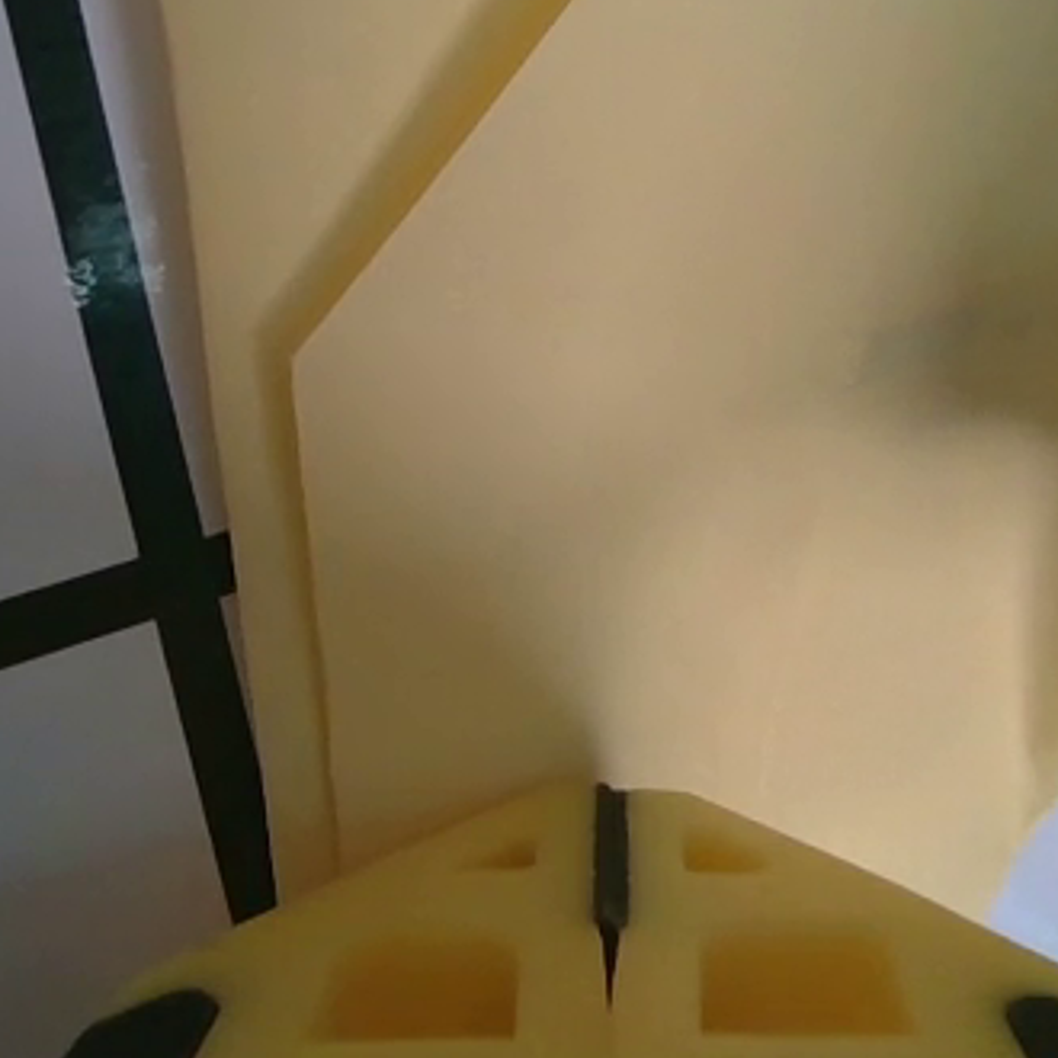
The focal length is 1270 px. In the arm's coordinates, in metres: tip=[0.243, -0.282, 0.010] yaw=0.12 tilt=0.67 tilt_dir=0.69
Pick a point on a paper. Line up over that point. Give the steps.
Paper: at (825, 258)
Spot straight below the gripper: (612, 854)
Error right in the image ≈ 0.019 m
Error up in the image ≈ 0.044 m
Image right, in the arm's axes = (cos(yaw), sin(yaw)) = (cos(0.12), sin(0.12)) = (0.993, 0.120)
Image up, in the arm's axes = (-sin(yaw), cos(yaw)) = (-0.120, 0.993)
Move = error right × image right + error up × image up = 0.019 × (0.993, 0.120) + 0.044 × (-0.120, 0.993) = (0.014, 0.046) m
Target = tip + move = (0.243, -0.282) + (0.014, 0.046) = (0.257, -0.236) m
Distance to move = √(0.014² + 0.046²) = 0.048 m
Lined up before moving (within 0.02 m)? 0.048 ≥ 0.02, so no
